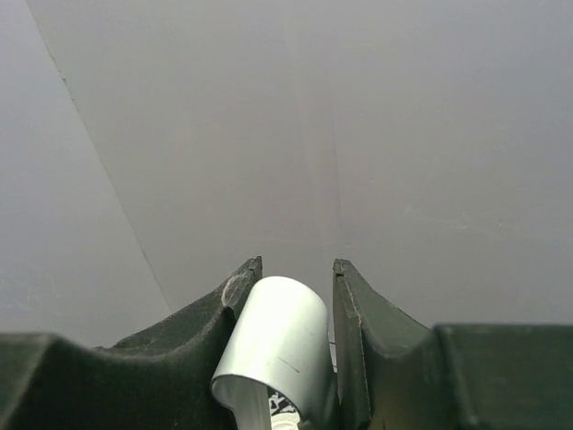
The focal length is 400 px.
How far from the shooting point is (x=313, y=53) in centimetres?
46.2

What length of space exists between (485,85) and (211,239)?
0.482 meters

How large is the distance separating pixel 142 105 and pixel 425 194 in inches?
16.62

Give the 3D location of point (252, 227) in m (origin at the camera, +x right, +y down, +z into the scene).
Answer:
(-0.052, 0.019, 0.643)

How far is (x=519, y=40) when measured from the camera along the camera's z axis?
0.365 m

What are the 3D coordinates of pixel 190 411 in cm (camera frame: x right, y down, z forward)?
(-1.4, 2.8, 5.8)

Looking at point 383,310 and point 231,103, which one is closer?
point 383,310

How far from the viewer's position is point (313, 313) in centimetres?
11.1

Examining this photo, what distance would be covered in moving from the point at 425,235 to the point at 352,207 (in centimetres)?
10.3

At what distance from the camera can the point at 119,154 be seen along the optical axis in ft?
2.234

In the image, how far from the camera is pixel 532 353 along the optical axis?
0.102 feet

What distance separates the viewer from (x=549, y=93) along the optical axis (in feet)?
1.225

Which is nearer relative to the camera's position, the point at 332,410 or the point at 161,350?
the point at 161,350

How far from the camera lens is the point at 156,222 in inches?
28.92

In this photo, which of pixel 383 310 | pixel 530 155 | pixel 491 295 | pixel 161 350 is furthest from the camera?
pixel 491 295

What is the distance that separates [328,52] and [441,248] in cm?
28.2

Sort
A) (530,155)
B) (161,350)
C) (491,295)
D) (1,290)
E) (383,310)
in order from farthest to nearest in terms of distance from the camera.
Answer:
(1,290)
(491,295)
(530,155)
(383,310)
(161,350)

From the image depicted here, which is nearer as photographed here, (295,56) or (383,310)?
(383,310)

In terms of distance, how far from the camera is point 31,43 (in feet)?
1.946

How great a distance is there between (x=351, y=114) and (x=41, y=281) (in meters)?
0.519

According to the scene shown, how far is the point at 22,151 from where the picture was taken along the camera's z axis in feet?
1.939

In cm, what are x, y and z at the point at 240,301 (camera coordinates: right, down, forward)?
(-1.2, 2.2, 10.4)

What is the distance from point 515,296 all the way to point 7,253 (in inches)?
27.10
